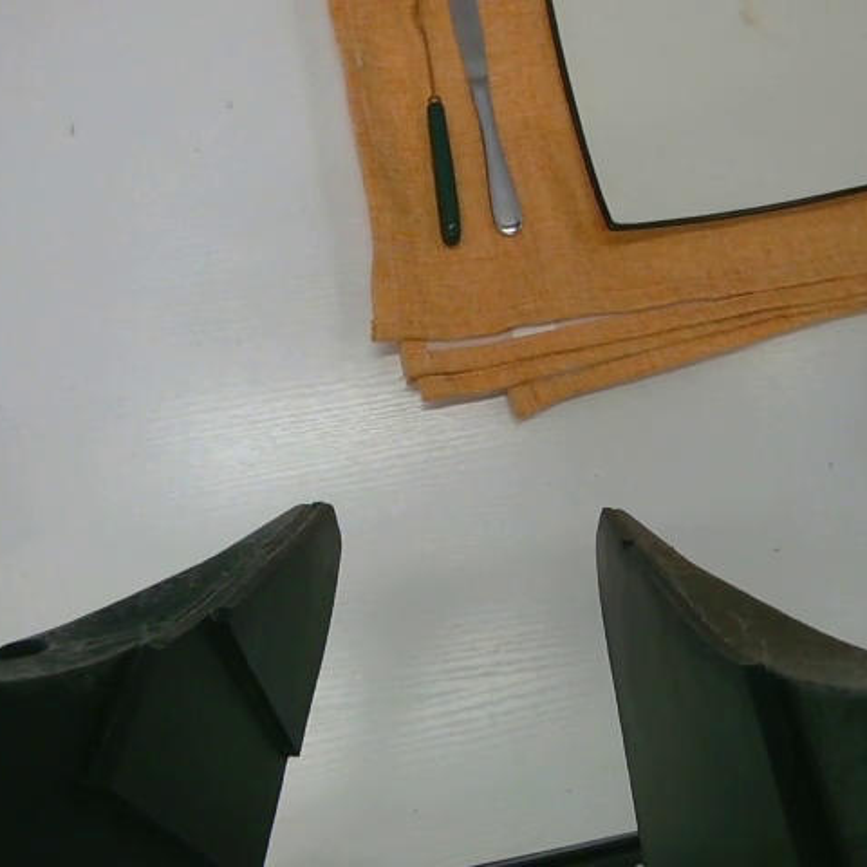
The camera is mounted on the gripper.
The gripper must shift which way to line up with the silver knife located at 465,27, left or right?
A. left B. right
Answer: A
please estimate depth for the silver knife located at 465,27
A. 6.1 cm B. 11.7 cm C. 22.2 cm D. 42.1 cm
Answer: D
